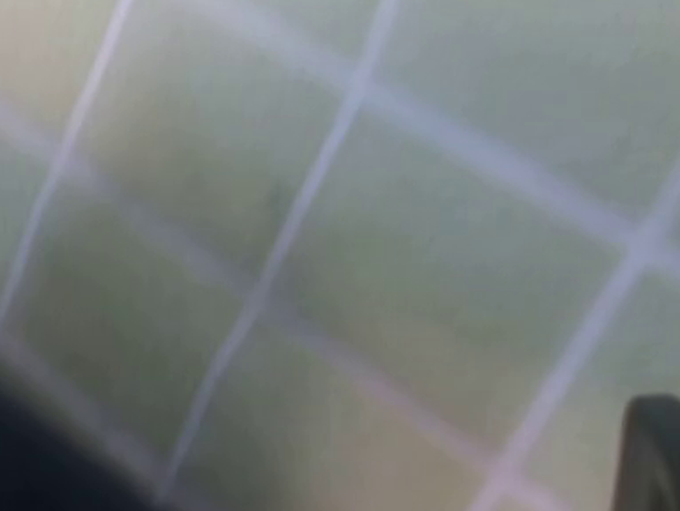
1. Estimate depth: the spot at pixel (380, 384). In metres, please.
0.184
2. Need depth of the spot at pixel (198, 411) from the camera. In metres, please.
0.203
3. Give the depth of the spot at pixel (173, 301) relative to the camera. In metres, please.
0.206
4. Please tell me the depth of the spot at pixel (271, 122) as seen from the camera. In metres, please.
0.193
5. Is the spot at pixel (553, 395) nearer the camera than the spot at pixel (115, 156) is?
yes
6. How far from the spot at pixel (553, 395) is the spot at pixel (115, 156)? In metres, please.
0.098
